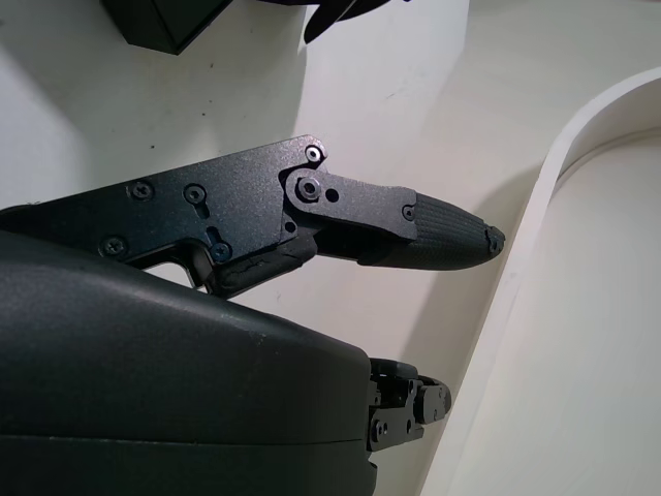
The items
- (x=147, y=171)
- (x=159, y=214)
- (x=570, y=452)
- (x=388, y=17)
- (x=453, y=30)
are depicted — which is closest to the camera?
(x=159, y=214)

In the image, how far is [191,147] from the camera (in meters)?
0.291

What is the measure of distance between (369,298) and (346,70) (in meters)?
0.479

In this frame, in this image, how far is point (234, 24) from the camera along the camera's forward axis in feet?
0.937

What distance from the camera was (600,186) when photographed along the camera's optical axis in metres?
0.887

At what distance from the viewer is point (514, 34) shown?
3.347 feet

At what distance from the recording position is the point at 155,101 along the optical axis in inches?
9.82

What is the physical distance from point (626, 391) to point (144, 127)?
81.2 cm

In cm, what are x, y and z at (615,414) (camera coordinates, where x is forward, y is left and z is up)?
(67.2, -46.1, -27.7)

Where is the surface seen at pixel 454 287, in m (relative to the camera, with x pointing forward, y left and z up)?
(0.816, -0.233, -0.078)

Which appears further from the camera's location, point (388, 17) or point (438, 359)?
point (438, 359)

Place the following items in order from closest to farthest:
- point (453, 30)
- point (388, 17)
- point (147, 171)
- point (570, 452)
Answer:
point (147, 171)
point (388, 17)
point (570, 452)
point (453, 30)

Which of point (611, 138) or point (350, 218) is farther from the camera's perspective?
point (611, 138)

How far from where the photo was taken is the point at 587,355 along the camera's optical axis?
723 mm

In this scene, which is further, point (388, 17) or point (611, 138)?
point (611, 138)

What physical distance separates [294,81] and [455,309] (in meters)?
0.575

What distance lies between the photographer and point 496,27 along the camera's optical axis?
1.050 metres

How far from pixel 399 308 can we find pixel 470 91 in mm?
574

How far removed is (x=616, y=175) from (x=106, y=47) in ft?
3.295

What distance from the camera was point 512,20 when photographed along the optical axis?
103.8 centimetres

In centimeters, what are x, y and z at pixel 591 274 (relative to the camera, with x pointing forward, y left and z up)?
(79.4, -49.7, -5.0)

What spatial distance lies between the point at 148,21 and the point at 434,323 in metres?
0.719

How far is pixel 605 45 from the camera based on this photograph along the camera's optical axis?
3.158 feet
